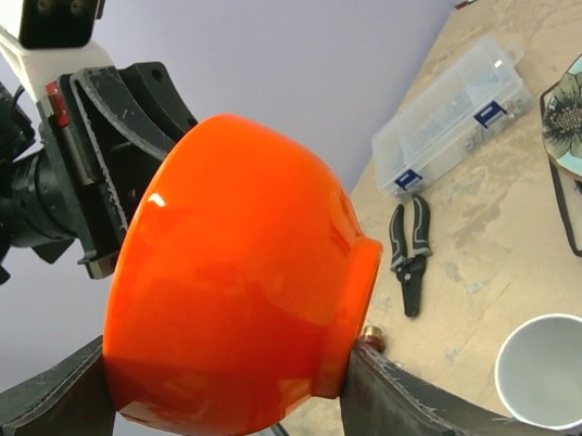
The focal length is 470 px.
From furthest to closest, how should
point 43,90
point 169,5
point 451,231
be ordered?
point 169,5
point 451,231
point 43,90

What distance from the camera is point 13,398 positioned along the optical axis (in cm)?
8.2

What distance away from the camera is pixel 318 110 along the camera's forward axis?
0.781 meters

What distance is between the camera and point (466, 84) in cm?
60.0

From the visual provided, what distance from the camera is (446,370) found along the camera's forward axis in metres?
0.452

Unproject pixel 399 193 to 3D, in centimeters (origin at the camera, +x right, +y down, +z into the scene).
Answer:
(13.7, -3.1, 63.0)

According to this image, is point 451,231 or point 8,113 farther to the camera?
point 451,231

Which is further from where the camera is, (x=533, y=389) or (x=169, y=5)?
(x=169, y=5)

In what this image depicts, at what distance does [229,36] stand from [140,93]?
1.755 ft

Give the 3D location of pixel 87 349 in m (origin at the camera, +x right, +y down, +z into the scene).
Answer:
(-0.054, 0.035, 0.118)

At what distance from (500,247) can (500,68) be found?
0.214 metres

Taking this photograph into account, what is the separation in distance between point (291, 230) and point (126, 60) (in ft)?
2.085

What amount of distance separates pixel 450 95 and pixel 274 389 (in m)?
0.567

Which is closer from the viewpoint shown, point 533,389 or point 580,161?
point 533,389

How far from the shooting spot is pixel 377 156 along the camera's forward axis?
0.688 m

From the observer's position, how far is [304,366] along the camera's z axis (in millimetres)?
124

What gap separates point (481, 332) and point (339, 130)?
442 mm

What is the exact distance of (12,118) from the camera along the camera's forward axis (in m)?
0.253

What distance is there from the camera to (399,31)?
825mm

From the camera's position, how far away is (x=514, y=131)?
552mm

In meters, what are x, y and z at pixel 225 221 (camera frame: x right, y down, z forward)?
(-0.016, 0.001, 0.115)

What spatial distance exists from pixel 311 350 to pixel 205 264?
0.037 metres

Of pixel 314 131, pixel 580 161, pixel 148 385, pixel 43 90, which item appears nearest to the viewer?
pixel 148 385
